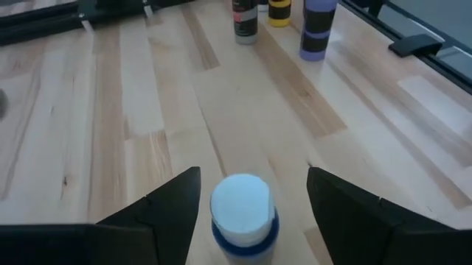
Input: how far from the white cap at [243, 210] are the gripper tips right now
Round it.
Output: 2 cm
